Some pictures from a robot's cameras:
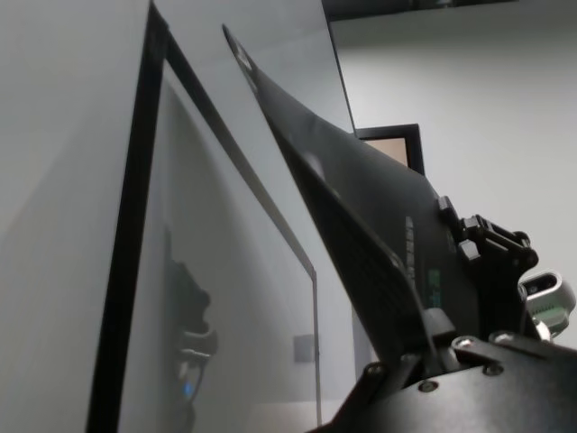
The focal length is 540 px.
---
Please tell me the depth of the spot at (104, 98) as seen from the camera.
Looks like 0.18m.
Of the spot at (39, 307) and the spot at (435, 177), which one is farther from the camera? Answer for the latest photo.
It's the spot at (435, 177).
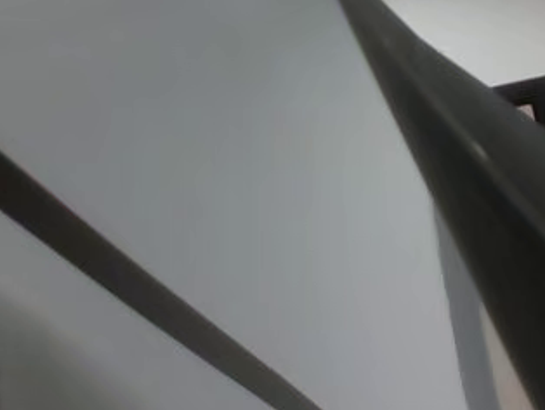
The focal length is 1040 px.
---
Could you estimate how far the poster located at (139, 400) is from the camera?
Roughly 0.30m from the viewpoint.
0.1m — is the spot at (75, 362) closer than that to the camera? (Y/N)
N.
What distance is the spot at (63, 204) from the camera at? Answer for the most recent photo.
Its depth is about 0.28m.
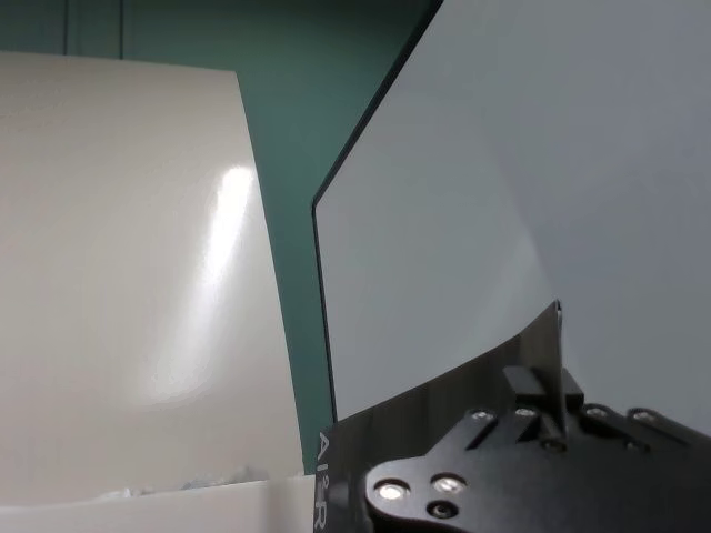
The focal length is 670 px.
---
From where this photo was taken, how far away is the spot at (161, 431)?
Roughly 1.17m from the viewpoint.
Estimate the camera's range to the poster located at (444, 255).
Somewhere near 0.61m.
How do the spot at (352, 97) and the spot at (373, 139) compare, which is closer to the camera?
The nearer one is the spot at (373, 139).
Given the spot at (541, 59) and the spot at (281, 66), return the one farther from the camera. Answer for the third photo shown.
It would be the spot at (281, 66).
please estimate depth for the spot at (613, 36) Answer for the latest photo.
The depth is 0.44m.
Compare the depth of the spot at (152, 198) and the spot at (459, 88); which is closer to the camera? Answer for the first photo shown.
The spot at (152, 198) is closer to the camera.
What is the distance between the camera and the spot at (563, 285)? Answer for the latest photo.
Maybe 0.46m.
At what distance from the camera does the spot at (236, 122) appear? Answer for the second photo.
Depth: 0.45m.
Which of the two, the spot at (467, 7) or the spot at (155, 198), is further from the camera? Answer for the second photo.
The spot at (467, 7) is the farther one.
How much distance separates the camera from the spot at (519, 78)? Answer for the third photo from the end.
The depth is 2.17m.
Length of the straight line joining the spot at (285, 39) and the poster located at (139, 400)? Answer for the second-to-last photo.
Around 0.32m.
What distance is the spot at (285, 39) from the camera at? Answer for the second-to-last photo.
It's about 0.58m away.
